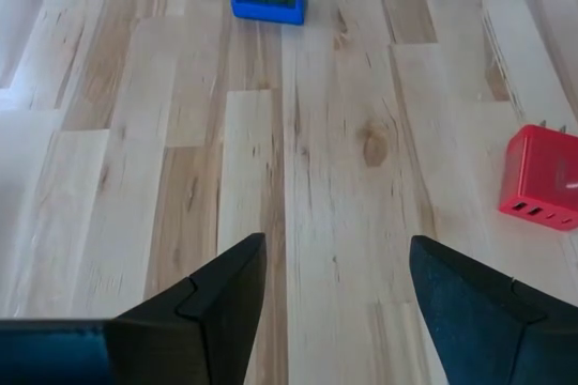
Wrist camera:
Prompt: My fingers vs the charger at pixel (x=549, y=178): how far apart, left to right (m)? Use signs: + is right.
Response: 0.140

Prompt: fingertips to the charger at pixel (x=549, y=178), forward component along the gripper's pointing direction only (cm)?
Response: 10.7

